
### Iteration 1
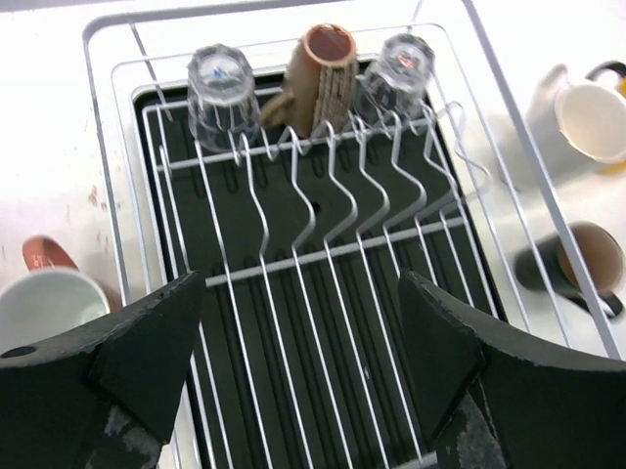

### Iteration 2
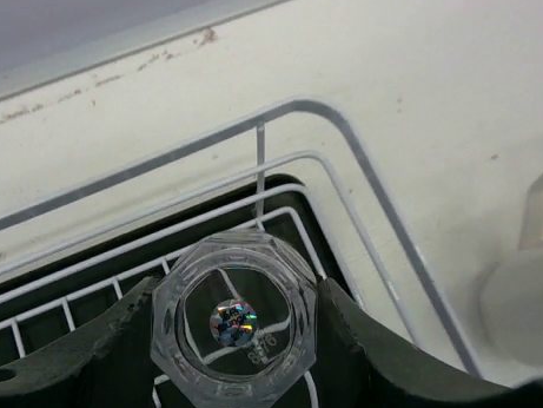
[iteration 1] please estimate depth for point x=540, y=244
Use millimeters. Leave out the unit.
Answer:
386
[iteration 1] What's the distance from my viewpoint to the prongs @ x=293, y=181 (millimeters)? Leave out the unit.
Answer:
365
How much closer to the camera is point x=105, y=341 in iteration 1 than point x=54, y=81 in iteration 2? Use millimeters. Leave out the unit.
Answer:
277
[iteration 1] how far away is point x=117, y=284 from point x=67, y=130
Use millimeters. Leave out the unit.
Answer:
174
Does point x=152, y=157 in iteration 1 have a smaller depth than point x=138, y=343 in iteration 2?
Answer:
no
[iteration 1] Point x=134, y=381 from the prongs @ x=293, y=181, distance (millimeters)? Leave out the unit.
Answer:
286
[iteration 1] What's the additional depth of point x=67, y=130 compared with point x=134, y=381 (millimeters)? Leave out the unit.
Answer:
297
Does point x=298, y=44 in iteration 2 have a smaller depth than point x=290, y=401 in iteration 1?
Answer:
no
